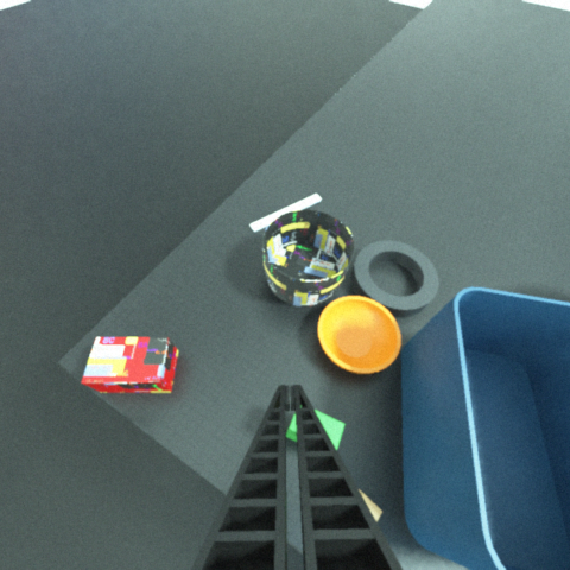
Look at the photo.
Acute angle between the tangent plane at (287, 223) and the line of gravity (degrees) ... 3
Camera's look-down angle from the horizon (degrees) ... 58
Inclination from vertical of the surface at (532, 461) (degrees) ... 90
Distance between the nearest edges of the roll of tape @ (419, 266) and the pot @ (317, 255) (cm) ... 1.4
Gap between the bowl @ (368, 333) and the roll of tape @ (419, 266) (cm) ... 0.6
